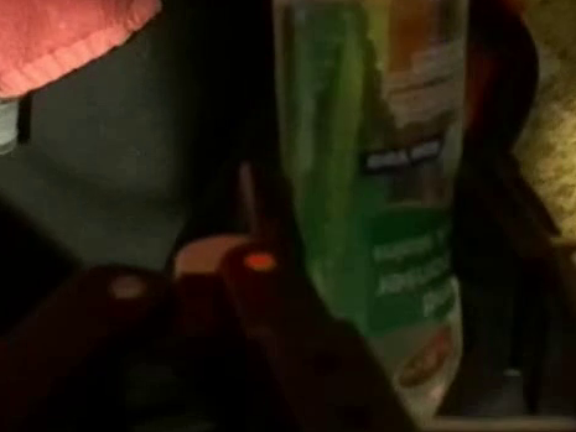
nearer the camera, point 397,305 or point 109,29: Point 397,305.
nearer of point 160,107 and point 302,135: Point 302,135.
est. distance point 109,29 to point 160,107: 4.9 cm.
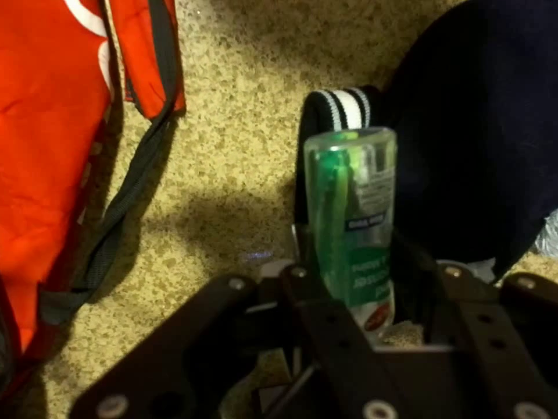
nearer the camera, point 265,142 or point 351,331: Point 351,331.
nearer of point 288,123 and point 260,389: Point 288,123.
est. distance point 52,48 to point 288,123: 15.8 cm.
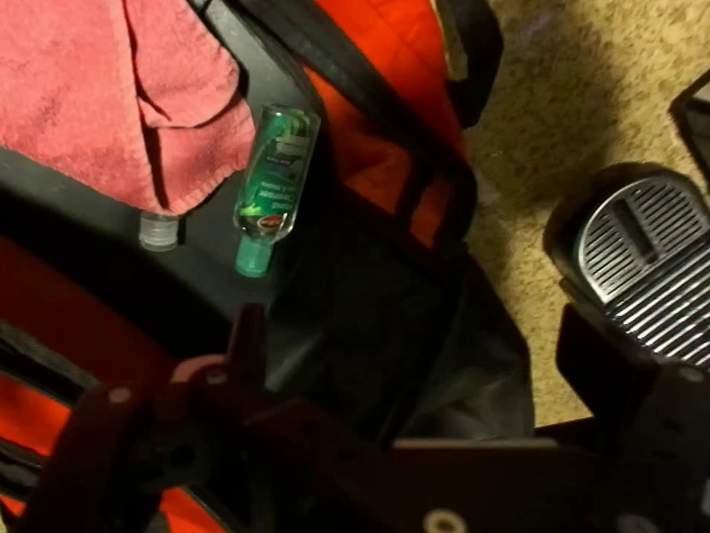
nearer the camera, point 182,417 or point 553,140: Point 182,417.
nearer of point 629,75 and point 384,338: Point 384,338.
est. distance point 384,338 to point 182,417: 21.2 cm.
